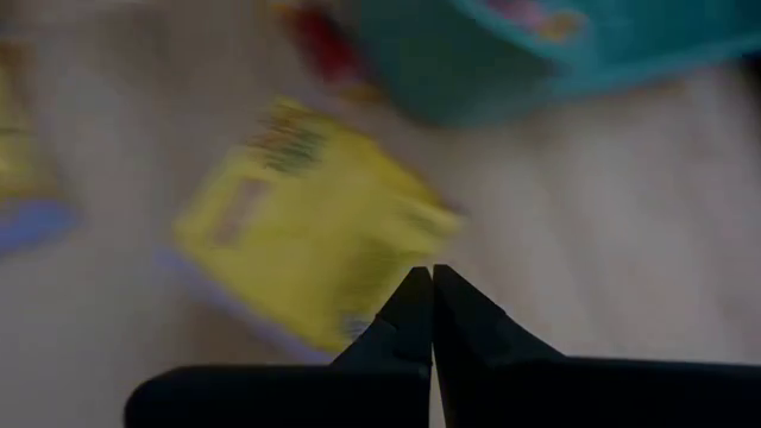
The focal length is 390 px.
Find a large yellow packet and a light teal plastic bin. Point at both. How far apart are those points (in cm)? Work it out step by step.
Large yellow packet: at (310, 224), depth ~ 13.0 cm
Light teal plastic bin: at (436, 81), depth ~ 12.6 cm
Difference across the image ~ 6.2 cm
Depth difference = 13.0 - 12.6 = 0.4 cm
Total distance = sqrt(difference across the image**2 + depth difference**2) = sqrt(6.2**2 + 0.4**2) = 6.2 cm
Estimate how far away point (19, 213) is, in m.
0.117
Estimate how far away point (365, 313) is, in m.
0.128
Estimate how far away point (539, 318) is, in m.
0.152
